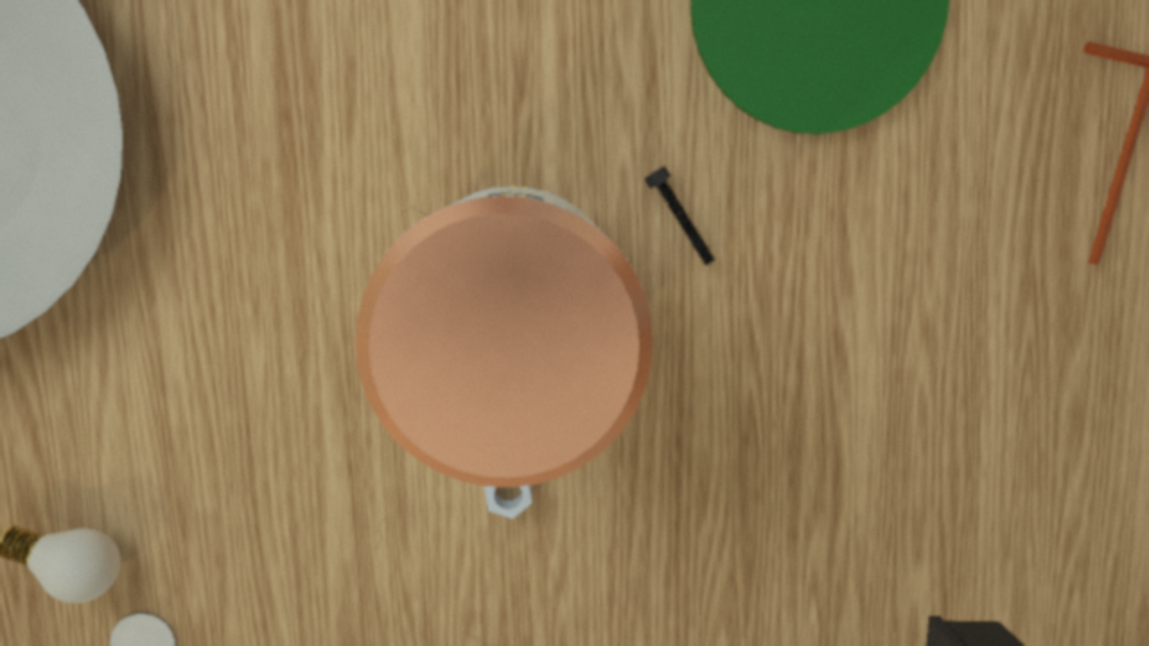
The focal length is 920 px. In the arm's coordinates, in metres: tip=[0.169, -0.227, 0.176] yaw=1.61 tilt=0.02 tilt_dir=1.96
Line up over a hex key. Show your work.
Hex key: at (1128, 140)
Going straight down, the gripper lands at: (498, 377)
Offset right in the picture ≈ 0.222 m
Offset up in the picture ≈ 0.064 m
Picture right, in the arm's axes = (cos(yaw), sin(yaw)) = (cos(1.61), sin(1.61)) = (-0.039, 0.999)
Picture up, in the arm's axes = (-sin(yaw), cos(yaw)) = (-0.999, -0.039)
Move = offset right × picture right + offset up × picture up = 0.222 × (-0.039, 0.999) + 0.064 × (-0.999, -0.039) = (-0.073, 0.219) m
Goal = tip + move = (0.169, -0.227) + (-0.073, 0.219) = (0.096, -0.008) m
Length of the move = √((-0.073)² + 0.219²) = 0.231 m
Lined up before the move (within 0.02 m)? 0.231 ≥ 0.02, so no
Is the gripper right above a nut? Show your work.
Nut: at (508, 506)
Going straight down, the gripper lands at: (498, 377)
Offset right in the picture ≈ 0.001 m
Offset up in the picture ≈ -0.074 m
Picture right, in the arm's axes = (cos(yaw), sin(yaw)) = (cos(1.61), sin(1.61)) = (-0.039, 0.999)
Picture up, in the arm's axes = (-sin(yaw), cos(yaw)) = (-0.999, -0.039)
Move = offset right × picture right + offset up × picture up = 0.001 × (-0.039, 0.999) + (-0.074) × (-0.999, -0.039) = (0.074, 0.004) m
Goal = tip + move = (0.169, -0.227) + (0.074, 0.004) = (0.243, -0.223) m
Length of the move = √(0.074² + 0.004²) = 0.074 m
Lined up (within 0.02 m)? 0.074 ≥ 0.02, so no
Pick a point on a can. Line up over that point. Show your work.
Can: at (505, 340)
Going straight down, the gripper lands at: (498, 377)
Offset right in the picture ≈ 0.002 m
Offset up in the picture ≈ 0.009 m
Picture right, in the arm's axes = (cos(yaw), sin(yaw)) = (cos(1.61), sin(1.61)) = (-0.039, 0.999)
Picture up, in the arm's axes = (-sin(yaw), cos(yaw)) = (-0.999, -0.039)
Move = offset right × picture right + offset up × picture up = 0.002 × (-0.039, 0.999) + 0.009 × (-0.999, -0.039) = (-0.009, 0.002) m
Goal = tip + move = (0.169, -0.227) + (-0.009, 0.002) = (0.160, -0.225) m
Length of the move = √((-0.009)² + 0.002²) = 0.009 m
Lined up before the move (within 0.02 m)? 0.009 < 0.02, so yes
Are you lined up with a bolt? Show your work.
Bolt: at (679, 212)
Going straight down, the gripper lands at: (498, 377)
Offset right in the picture ≈ 0.059 m
Offset up in the picture ≈ 0.036 m
Picture right, in the arm's axes = (cos(yaw), sin(yaw)) = (cos(1.61), sin(1.61)) = (-0.039, 0.999)
Picture up, in the arm's axes = (-sin(yaw), cos(yaw)) = (-0.999, -0.039)
Move = offset right × picture right + offset up × picture up = 0.059 × (-0.039, 0.999) + 0.036 × (-0.999, -0.039) = (-0.038, 0.058) m
Goal = tip + move = (0.169, -0.227) + (-0.038, 0.058) = (0.131, -0.169) m
Length of the move = √((-0.038)² + 0.058²) = 0.069 m
Lined up (within 0.02 m)? 0.069 ≥ 0.02, so no
